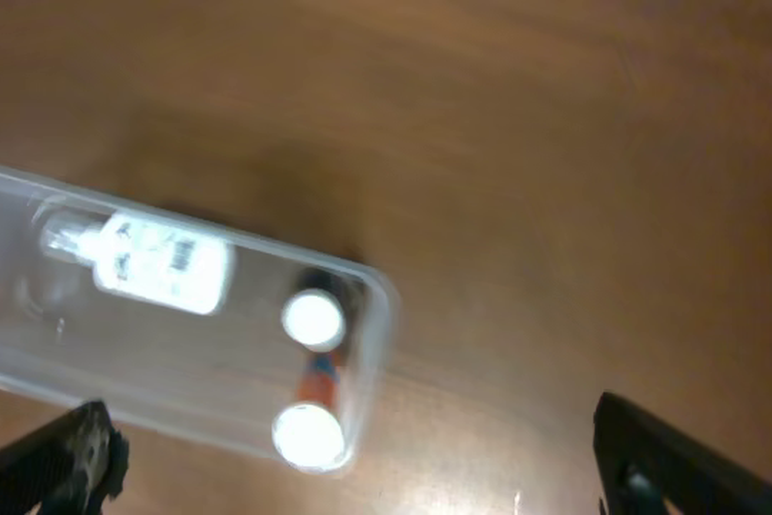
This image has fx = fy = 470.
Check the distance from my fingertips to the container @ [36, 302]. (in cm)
40.0 centimeters.
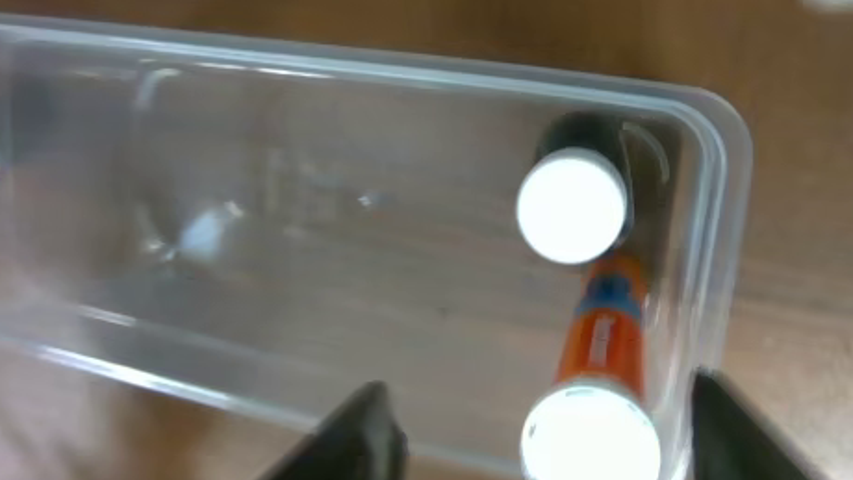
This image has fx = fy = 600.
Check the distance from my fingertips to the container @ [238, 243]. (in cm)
28.0 centimeters.
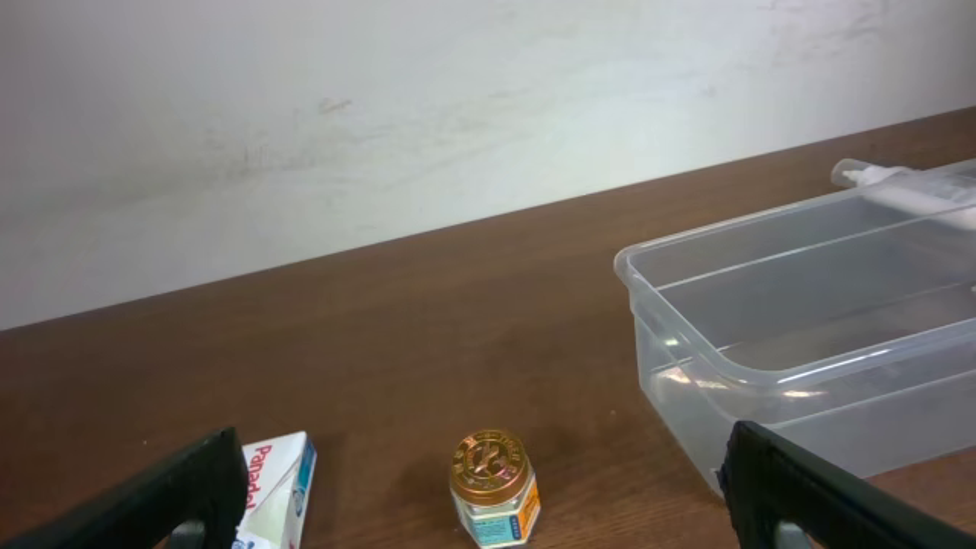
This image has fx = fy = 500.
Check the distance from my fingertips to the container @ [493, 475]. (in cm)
15.4 centimeters.
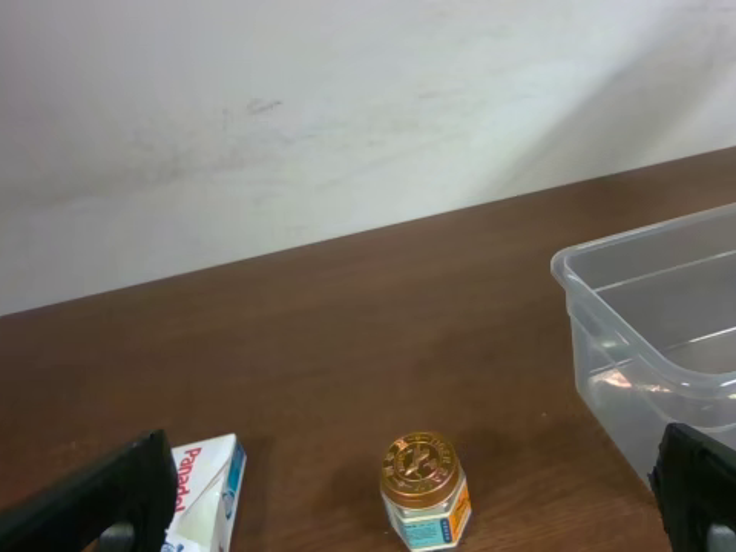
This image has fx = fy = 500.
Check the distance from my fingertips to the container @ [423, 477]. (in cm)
15.4 centimeters.
